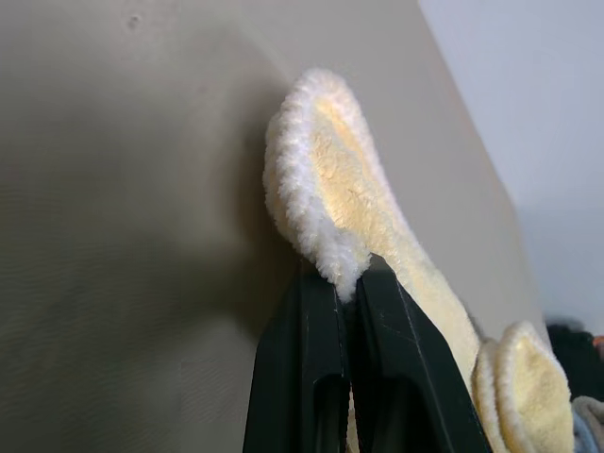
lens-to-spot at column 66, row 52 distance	9cm
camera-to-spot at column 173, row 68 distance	11cm
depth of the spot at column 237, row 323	10cm
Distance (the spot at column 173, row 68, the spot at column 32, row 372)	9cm
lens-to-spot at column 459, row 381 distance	6cm
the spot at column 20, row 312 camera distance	7cm
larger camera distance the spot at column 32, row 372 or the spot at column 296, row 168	the spot at column 296, row 168
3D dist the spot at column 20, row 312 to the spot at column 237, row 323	5cm
